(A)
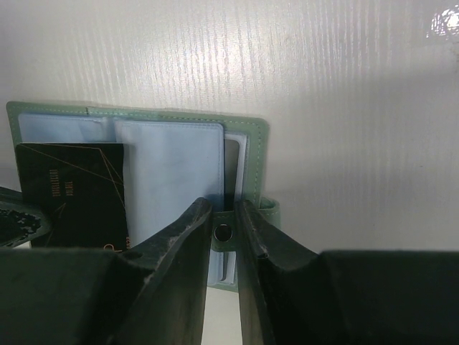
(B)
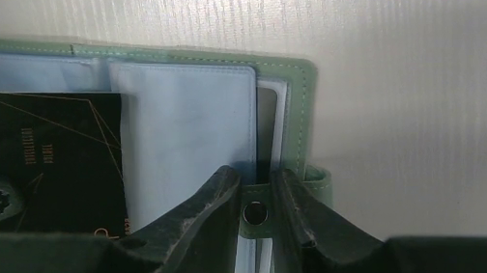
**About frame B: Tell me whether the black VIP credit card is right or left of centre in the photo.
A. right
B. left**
B. left

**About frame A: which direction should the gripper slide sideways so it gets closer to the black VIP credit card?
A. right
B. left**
B. left

